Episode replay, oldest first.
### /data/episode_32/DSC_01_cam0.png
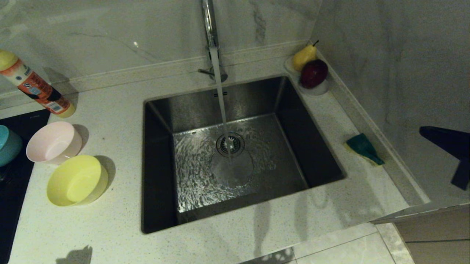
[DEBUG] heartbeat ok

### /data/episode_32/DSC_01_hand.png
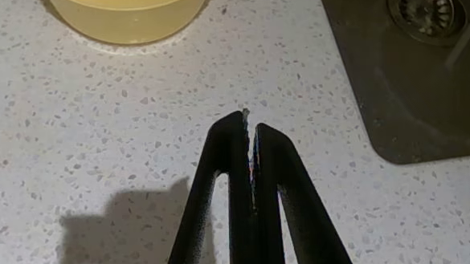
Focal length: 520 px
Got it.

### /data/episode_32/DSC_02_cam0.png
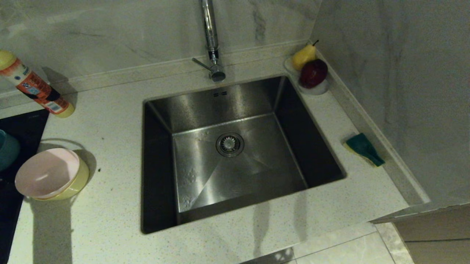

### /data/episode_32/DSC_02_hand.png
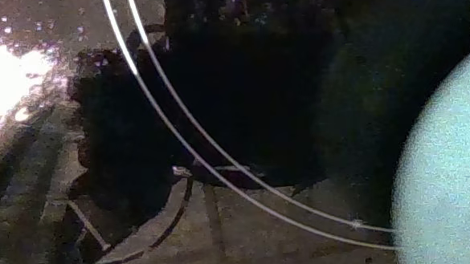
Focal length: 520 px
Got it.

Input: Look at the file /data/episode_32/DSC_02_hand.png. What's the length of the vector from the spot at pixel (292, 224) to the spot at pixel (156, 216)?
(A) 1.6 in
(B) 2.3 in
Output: A
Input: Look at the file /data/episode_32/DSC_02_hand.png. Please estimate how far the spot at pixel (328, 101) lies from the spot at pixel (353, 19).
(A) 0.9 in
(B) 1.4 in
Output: A
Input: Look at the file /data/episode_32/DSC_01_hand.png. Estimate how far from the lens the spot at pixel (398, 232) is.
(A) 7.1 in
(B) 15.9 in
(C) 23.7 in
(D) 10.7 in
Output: D
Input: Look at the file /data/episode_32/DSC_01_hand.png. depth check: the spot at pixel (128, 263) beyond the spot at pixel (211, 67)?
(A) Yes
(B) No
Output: B
